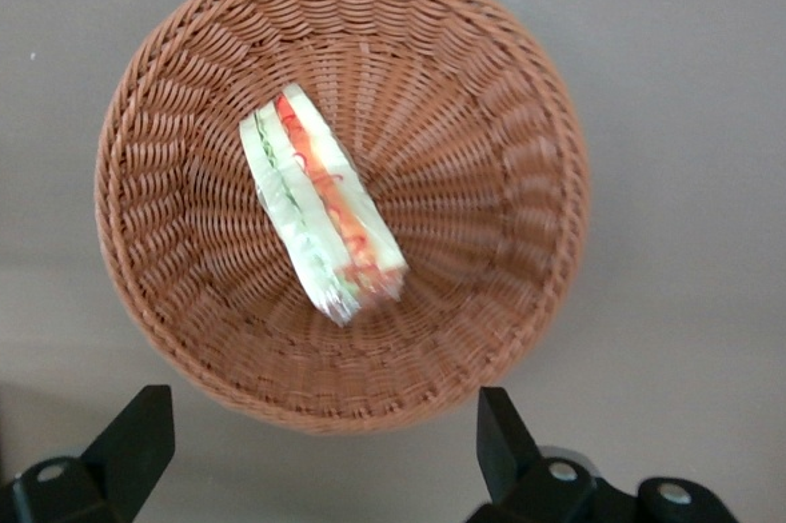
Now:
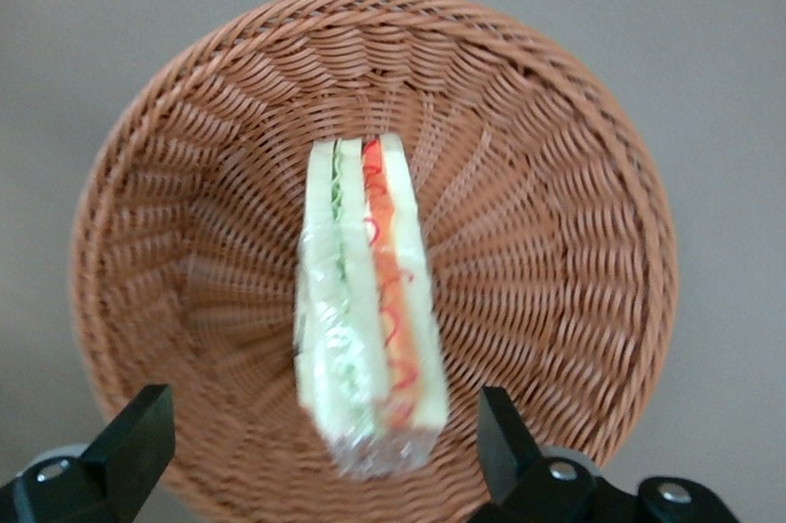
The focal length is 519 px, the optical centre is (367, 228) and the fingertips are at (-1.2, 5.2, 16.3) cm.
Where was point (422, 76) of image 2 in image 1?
[289, 29]
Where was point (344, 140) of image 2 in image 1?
[260, 108]
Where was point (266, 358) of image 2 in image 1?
[297, 298]
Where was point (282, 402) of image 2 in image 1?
[326, 326]
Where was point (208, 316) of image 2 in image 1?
[242, 290]
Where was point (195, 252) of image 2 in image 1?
[206, 249]
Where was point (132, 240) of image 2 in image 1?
[154, 261]
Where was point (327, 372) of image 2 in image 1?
[303, 266]
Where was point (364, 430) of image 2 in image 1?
[341, 291]
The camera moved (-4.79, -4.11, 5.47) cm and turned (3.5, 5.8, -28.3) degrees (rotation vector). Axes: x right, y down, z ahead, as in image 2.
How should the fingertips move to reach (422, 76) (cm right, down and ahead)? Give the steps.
Match in image 1: (289, 29)
Lens distortion: small
Corrected for the turn = (289, 29) rotated by (-3.5, -5.8, 28.3) degrees = (335, 36)
Shift in x = 335 − 422 = -87 px
Pixels from centre = 335 − 367 = -32 px
Depth = (focal length × move right − pixels from centre × move ahead) ÷ shift = (519 × (-4.79) − (-32) × 5.47) ÷ (-87) = (-2486.01 − (-175.04)) ÷ (-87) = -2310.97 ÷ (-87) = 26.6 cm
Right of the camera = (x − centre x) × depth ÷ focal length = (422 − 367) × 26.6 ÷ 519 = 2.8 cm
Down from the camera = (y − centre y) × depth ÷ focal length = (76 − 228) × 26.6 ÷ 519 = -7.8 cm
Offset = (right, down, depth) − fingertips = (2.8, -7.8, 26.6) − (-1.2, 5.2, 16.3) = (4.0, -13.0, 10.3) cm
Between the fingers? no
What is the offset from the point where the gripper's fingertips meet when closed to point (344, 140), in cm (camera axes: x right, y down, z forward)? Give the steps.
Match in image 1: (260, 108)
Lens distortion: small
Corrected for the turn = (260, 108) rotated by (-3.5, -5.8, 28.3) degrees = (271, 89)
Shift in x = 271 − 344 = -73 px
Pixels from centre = 271 − 367 = -96 px
Depth = (focal length × move right − pixels from centre × move ahead) ÷ shift = (519 × (-4.79) − (-96) × 5.47) ÷ (-73) = (-2486.01 − (-525.12)) ÷ (-73) = -1960.89 ÷ (-73) = 26.9 cm
Right of the camera = (x − centre x) × depth ÷ focal length = (344 − 367) × 26.9 ÷ 519 = -1.2 cm
Down from the camera = (y − centre y) × depth ÷ focal length = (140 − 228) × 26.9 ÷ 519 = -4.6 cm
Offset = (right, down, depth) − fingertips = (-1.2, -4.6, 26.9) − (-1.2, 5.2, 16.3) = (0.0, -9.8, 10.6) cm
Between the fingers? no
